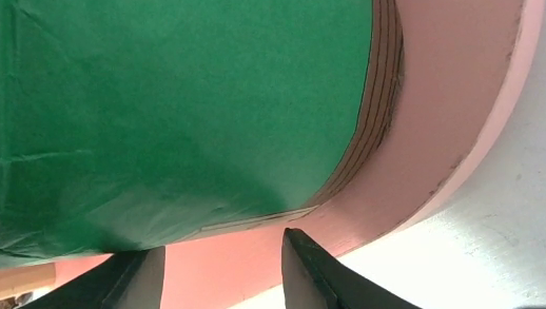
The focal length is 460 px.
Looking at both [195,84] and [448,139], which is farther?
[448,139]

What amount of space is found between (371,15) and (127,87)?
0.073 meters

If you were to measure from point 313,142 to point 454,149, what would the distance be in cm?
4.5

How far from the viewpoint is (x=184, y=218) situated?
10.8cm

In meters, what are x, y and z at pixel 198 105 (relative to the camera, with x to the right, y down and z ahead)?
(-0.015, -0.009, 0.090)

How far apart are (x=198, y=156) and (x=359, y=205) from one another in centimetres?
7.9

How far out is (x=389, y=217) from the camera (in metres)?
0.151

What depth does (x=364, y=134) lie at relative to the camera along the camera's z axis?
0.451ft

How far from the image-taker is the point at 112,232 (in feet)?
0.320

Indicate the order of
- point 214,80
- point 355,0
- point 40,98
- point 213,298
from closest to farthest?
point 40,98 → point 214,80 → point 355,0 → point 213,298

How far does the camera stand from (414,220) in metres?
0.155

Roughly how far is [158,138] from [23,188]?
25mm

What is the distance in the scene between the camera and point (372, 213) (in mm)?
155

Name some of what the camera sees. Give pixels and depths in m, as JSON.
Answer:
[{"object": "bottom board", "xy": [453, 54], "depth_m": 0.133}, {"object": "green-wrapped roll", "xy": [83, 85], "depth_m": 0.074}]

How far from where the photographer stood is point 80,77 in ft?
0.241

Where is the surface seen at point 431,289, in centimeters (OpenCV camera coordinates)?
(5.8, 5.0, 17.1)

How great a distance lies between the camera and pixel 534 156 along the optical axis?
147mm

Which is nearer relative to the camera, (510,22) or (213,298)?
(510,22)
